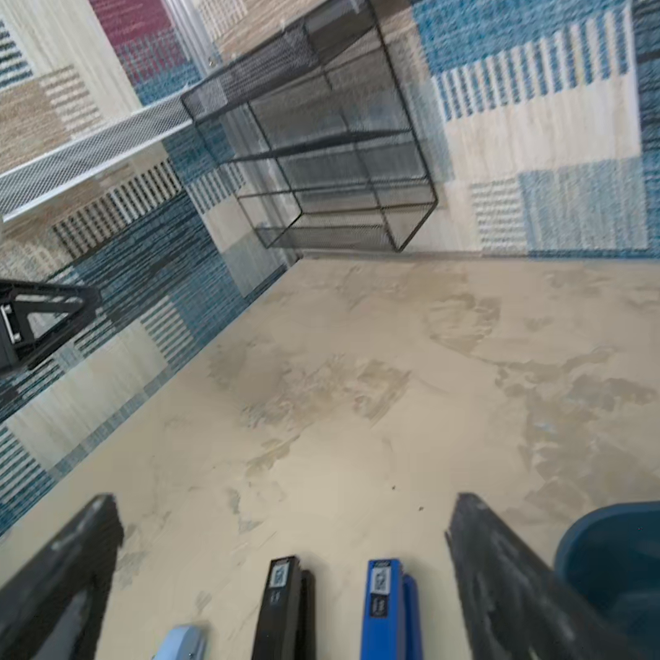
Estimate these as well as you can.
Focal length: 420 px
Toward which side of the photo does the blue stapler near <384, 605> have to be moved to sit in line with the gripper? Answer: left
To steer the gripper away from the black stapler near <285, 605>, which vertical direction in the image is correct? Answer: up
